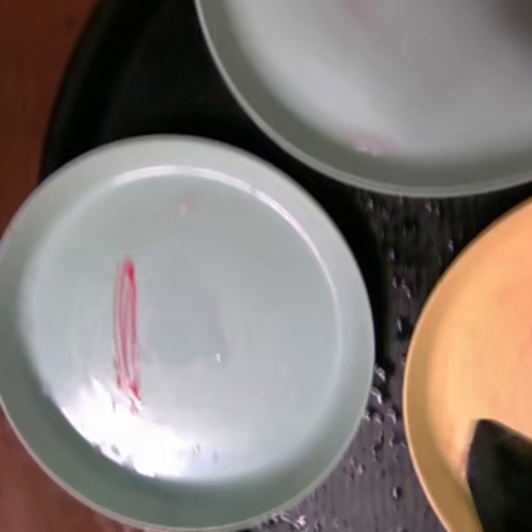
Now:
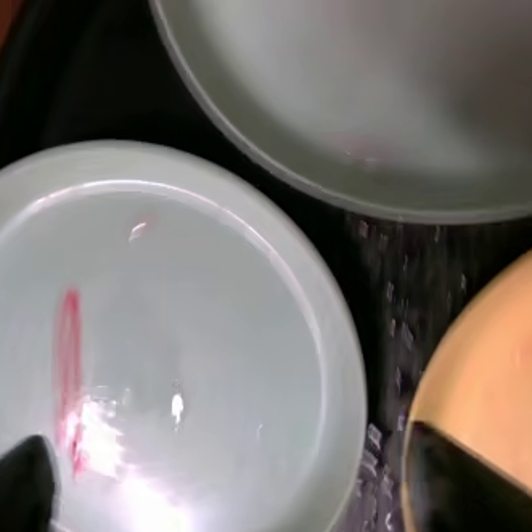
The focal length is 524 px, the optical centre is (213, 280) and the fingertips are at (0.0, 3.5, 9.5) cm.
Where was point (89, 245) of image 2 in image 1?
[143, 221]
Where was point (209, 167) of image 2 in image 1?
[244, 155]
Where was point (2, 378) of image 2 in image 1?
[69, 334]
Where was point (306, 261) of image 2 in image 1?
[324, 231]
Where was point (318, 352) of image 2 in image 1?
[335, 305]
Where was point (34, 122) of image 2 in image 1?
[92, 122]
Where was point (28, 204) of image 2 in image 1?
[91, 190]
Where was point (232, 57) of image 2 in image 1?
[267, 71]
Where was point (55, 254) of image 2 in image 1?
[114, 230]
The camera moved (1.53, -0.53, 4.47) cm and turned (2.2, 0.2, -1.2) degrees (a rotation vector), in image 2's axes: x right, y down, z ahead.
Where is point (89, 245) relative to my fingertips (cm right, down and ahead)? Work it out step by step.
In image 1: (143, 221)
Lens distortion: small
Corrected for the turn = (143, 221) rotated by (-2.2, -0.2, 1.2) degrees = (142, 240)
Parallax in x = 142 - 89 = 53 px
Pixels from centre = 142 - 213 = -71 px
Depth = (focal length × move right - pixels from centre × move ahead) / parallax = (524 × 1.53 - (-71) × 4.47) / 53 = (801.72 - (-317.37)) / 53 = 1119.09 / 53 = 21.1 cm
Right of the camera = (x - centre x) × depth / focal length = (89 - 213) × 21.1 / 524 = -5.0 cm
Down from the camera = (y - centre y) × depth / focal length = (245 - 280) × 21.1 / 524 = -1.4 cm
Offset = (right, down, depth) - fingertips = (-5.0, -1.4, 21.1) - (0.0, 3.5, 9.5) = (-5.0, -4.9, 11.6) cm
Between the fingers? no
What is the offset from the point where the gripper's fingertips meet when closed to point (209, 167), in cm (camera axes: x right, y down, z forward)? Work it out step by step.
In image 1: (244, 155)
Lens distortion: small
Corrected for the turn = (244, 155) rotated by (-2.2, -0.2, 1.2) degrees = (244, 177)
Parallax in x = 244 - 209 = 35 px
Pixels from centre = 244 - 213 = 31 px
Depth = (focal length × move right - pixels from centre × move ahead) / parallax = (524 × 1.53 - 31 × 4.47) / 35 = (801.72 - 138.57) / 35 = 663.15 / 35 = 18.9 cm
Right of the camera = (x - centre x) × depth / focal length = (209 - 213) × 18.9 / 524 = -0.1 cm
Down from the camera = (y - centre y) × depth / focal length = (167 - 280) × 18.9 / 524 = -4.1 cm
Offset = (right, down, depth) - fingertips = (-0.1, -4.1, 18.9) - (0.0, 3.5, 9.5) = (-0.1, -7.6, 9.4) cm
Between the fingers? no
